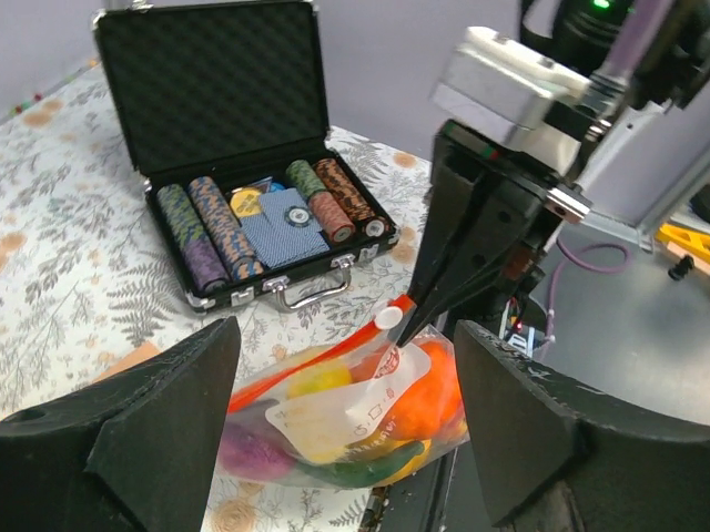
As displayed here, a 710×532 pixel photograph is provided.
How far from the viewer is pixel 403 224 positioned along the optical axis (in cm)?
73.7

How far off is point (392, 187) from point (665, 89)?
0.524 meters

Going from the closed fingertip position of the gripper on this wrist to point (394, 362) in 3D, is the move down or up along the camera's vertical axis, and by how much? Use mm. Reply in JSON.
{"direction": "down", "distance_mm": 39}

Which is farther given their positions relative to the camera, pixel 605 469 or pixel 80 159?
pixel 80 159

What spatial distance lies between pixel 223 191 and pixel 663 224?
2.358 ft

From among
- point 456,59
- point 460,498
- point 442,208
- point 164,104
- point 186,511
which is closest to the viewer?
point 186,511

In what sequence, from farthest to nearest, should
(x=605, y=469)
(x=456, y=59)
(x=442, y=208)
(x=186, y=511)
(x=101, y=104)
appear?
(x=101, y=104), (x=442, y=208), (x=456, y=59), (x=186, y=511), (x=605, y=469)

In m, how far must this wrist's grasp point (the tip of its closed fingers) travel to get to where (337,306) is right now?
0.472

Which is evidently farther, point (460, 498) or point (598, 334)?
point (598, 334)

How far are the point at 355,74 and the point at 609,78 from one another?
27.68 inches

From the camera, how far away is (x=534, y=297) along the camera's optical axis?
689mm

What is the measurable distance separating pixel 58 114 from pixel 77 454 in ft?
2.832

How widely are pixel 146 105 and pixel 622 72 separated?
1.969 ft

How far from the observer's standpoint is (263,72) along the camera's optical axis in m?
0.684

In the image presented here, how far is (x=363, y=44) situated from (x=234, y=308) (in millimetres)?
479

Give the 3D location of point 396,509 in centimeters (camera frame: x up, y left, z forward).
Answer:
(-24.6, -4.2, 47.7)

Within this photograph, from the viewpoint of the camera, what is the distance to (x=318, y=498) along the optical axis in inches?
18.57

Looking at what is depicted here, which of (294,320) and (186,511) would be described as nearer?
(186,511)

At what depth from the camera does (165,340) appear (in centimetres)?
54.6

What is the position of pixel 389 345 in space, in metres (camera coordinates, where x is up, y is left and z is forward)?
(-0.047, -0.020, 0.280)

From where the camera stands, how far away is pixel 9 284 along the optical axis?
0.557 metres

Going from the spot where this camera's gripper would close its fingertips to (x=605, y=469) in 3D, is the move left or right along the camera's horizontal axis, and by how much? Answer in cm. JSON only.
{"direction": "right", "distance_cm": 3.6}

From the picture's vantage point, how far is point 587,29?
8.32 inches

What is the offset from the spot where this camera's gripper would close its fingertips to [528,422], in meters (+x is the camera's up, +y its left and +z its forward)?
(-0.009, -0.035, -0.062)

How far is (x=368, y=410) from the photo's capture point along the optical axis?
29.6cm

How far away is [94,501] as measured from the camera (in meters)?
0.066

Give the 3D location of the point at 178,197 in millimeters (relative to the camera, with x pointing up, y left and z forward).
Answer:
(90, 234, 629)
